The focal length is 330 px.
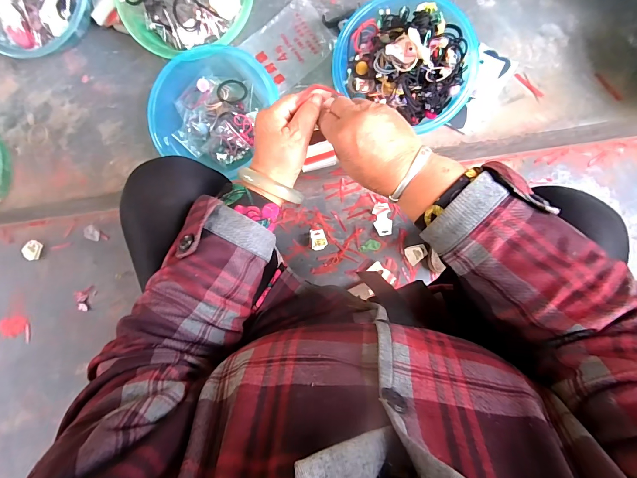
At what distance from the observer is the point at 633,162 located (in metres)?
0.75

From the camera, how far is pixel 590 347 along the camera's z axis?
24.1cm

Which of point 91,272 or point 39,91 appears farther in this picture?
point 91,272

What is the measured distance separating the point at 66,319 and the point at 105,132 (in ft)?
1.84

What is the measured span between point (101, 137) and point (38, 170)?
14.2cm

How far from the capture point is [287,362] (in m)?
0.24

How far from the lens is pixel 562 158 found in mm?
765

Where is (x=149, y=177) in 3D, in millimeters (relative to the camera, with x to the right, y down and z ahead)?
(-194, -70, 374)

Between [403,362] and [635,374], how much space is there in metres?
0.14

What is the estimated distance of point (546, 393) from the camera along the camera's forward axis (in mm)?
251

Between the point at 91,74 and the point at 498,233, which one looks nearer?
the point at 498,233

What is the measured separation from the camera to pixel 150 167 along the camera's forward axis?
0.38m

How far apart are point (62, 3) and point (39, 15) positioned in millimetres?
44

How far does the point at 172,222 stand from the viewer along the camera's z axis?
366 mm

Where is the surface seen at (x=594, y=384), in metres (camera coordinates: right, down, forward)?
(0.185, 0.097, 0.218)

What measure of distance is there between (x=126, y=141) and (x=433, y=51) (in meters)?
0.58

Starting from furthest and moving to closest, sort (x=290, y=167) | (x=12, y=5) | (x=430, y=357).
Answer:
(x=12, y=5) > (x=290, y=167) > (x=430, y=357)

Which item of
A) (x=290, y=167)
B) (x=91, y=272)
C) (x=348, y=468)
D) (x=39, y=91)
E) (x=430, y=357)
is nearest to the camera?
(x=348, y=468)

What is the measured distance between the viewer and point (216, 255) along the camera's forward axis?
32.4 centimetres

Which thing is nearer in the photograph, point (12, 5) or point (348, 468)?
point (348, 468)

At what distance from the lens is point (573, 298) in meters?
0.25

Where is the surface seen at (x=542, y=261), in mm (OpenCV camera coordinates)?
(178, 18, 259)

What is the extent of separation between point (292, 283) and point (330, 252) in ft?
1.14
